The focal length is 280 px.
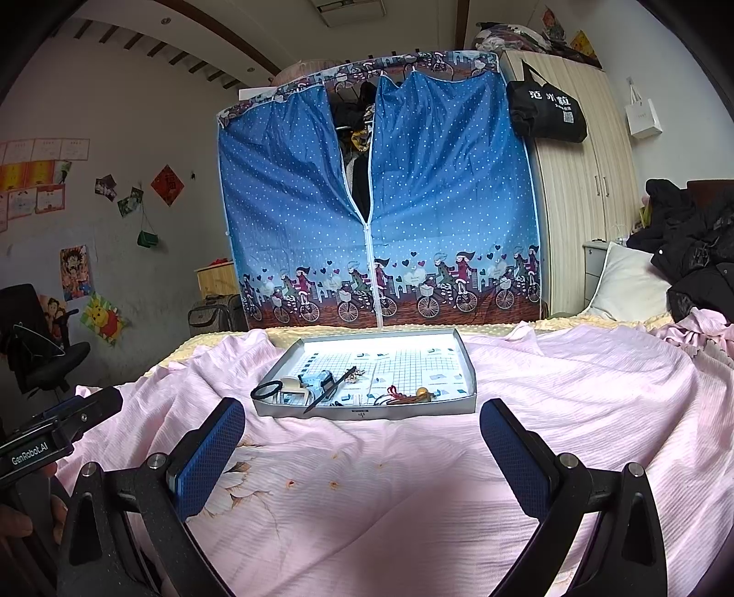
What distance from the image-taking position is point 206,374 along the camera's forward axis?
0.519m

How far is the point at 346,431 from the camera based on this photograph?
0.363 metres

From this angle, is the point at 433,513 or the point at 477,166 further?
the point at 477,166

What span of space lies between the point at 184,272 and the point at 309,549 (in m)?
2.723

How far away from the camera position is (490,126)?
92.8cm

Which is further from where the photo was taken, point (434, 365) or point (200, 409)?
point (434, 365)

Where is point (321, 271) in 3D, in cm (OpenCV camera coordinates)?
(-18.7, -22.4, 127.6)

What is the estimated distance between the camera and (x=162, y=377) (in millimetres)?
505

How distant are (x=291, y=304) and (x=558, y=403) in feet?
4.075

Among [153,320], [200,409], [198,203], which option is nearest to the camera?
[200,409]

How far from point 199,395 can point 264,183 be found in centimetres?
116.9

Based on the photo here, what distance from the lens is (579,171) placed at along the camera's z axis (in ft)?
2.945

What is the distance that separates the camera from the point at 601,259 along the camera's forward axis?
0.882 m

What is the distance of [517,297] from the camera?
3.721 feet

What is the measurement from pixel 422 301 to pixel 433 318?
93 millimetres

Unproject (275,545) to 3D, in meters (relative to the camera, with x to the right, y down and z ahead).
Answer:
(-0.074, 0.190, 0.174)

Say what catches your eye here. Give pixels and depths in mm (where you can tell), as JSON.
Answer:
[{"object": "hair tie", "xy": [267, 389]}, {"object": "hair stick", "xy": [332, 389], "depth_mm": 433}, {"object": "red cord", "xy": [393, 391]}]

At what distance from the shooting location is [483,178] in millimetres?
991
